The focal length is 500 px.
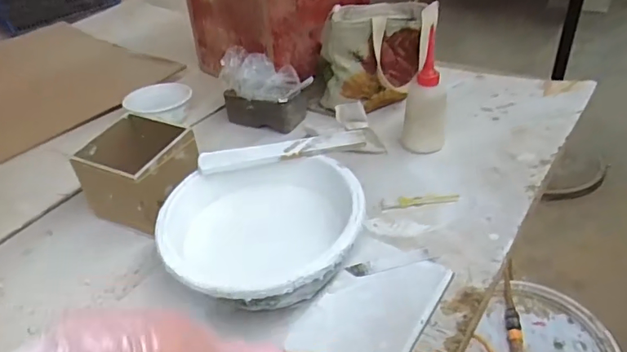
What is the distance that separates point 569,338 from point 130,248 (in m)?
0.778

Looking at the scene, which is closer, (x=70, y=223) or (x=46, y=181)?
(x=70, y=223)

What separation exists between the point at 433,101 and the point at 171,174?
372 mm

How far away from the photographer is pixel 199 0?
2.989 ft

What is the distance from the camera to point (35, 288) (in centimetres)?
58.6

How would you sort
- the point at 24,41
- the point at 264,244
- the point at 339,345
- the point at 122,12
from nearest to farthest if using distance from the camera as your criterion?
the point at 339,345 < the point at 264,244 < the point at 24,41 < the point at 122,12

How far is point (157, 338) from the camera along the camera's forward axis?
0.736 feet

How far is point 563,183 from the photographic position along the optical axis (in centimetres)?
156.6

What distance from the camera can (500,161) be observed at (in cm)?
69.9

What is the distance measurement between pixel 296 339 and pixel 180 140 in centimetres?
29.0

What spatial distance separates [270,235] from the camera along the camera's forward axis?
1.890ft

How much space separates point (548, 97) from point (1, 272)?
838mm

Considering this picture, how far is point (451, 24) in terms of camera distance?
221.3cm

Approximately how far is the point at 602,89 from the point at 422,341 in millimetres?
1746

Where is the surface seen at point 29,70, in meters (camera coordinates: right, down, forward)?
(-0.619, -0.231, 1.062)

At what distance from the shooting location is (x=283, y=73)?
0.810 m

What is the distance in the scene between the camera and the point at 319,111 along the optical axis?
2.899ft

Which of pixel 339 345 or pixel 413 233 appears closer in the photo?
pixel 339 345

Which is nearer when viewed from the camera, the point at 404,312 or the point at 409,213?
the point at 404,312

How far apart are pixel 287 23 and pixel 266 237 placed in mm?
410

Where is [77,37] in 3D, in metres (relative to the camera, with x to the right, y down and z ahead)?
(-0.565, -0.331, 1.169)

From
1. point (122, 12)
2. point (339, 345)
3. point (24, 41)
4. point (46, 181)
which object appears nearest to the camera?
point (339, 345)

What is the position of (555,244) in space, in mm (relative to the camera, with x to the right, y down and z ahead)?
(641, 183, 1335)
